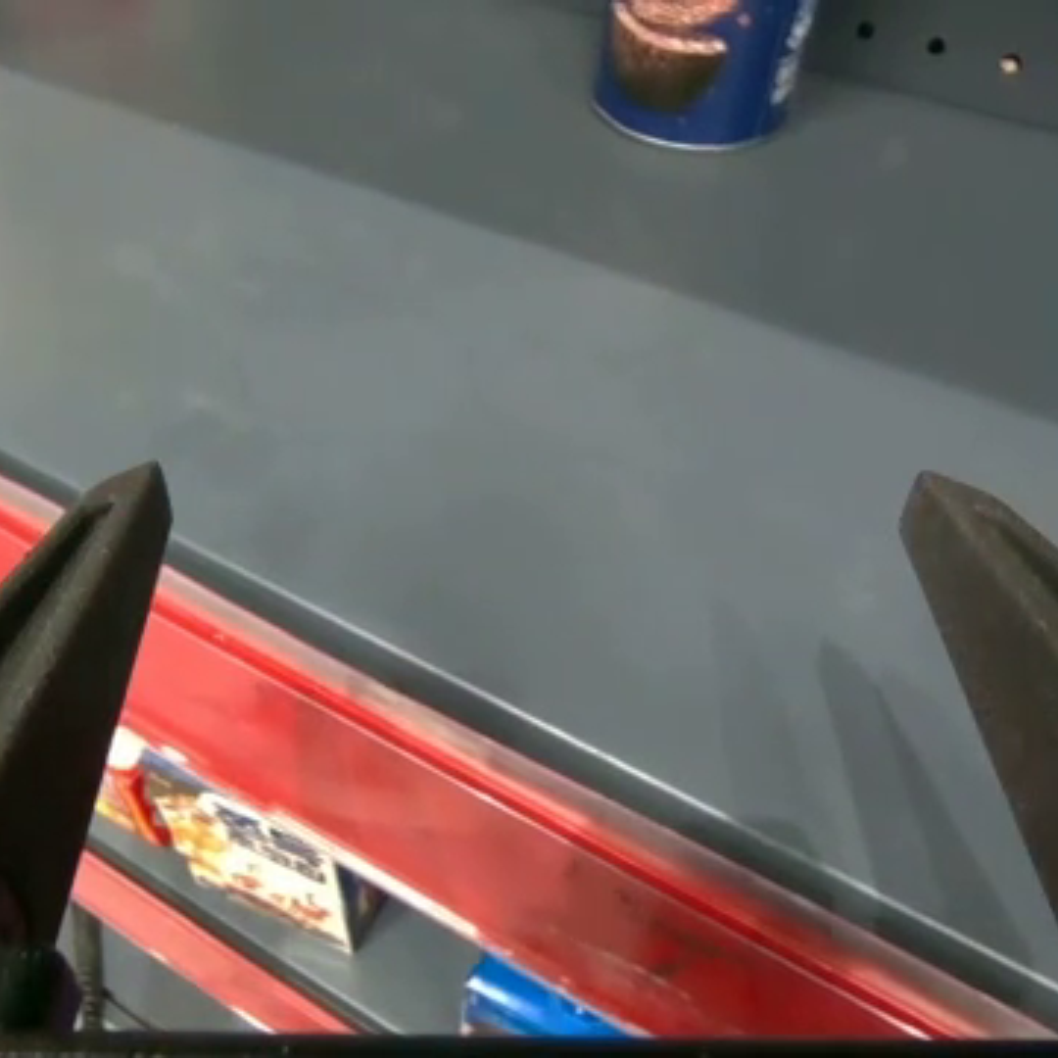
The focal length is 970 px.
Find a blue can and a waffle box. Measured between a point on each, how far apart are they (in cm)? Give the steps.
Blue can: pixel (697, 72), depth ≈ 30.6 cm
Waffle box: pixel (254, 856), depth ≈ 49.2 cm
Difference in the image plane ≈ 36.4 cm
Depth difference = 49.2 − 30.6 = 18.6 cm
Total distance = √(difference in the image plane² + depth difference²) = √(36.4² + 18.6²) = 40.9 cm
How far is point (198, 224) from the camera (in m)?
0.286
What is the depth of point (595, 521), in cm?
23.2
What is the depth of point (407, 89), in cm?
33.4
